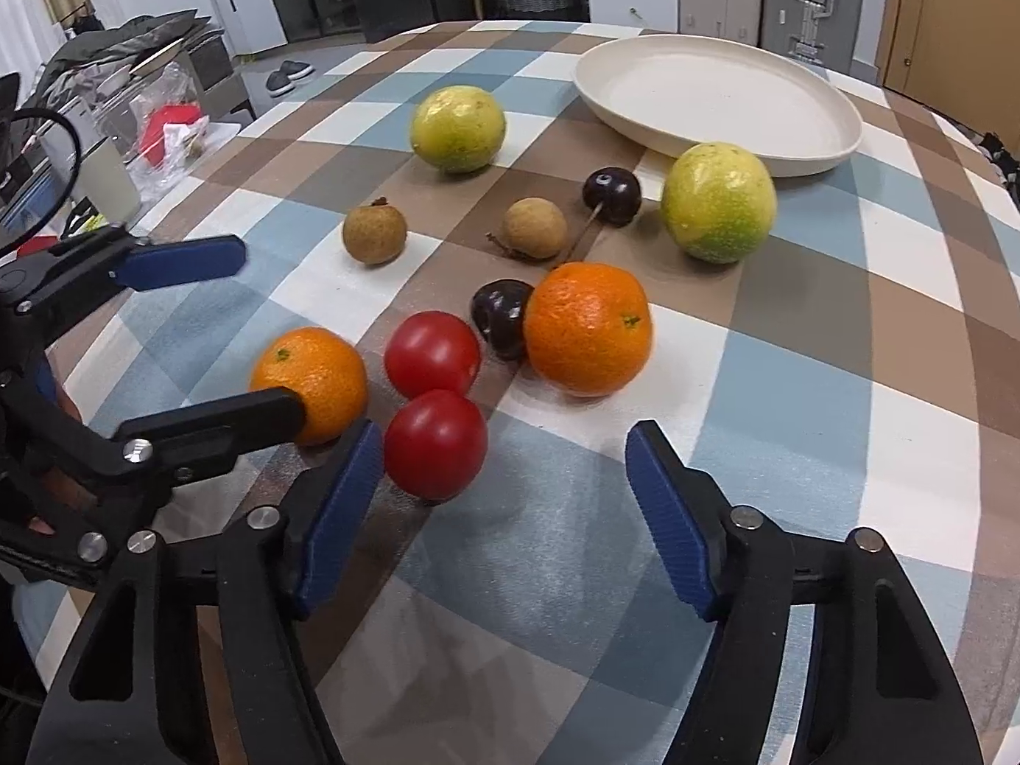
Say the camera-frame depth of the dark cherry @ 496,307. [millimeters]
Roughly 150 mm from the viewpoint.
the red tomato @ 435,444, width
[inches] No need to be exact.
About 1 in.
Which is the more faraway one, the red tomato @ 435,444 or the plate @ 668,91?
My answer is the plate.
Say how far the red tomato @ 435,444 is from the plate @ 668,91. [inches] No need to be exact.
Around 11 in.
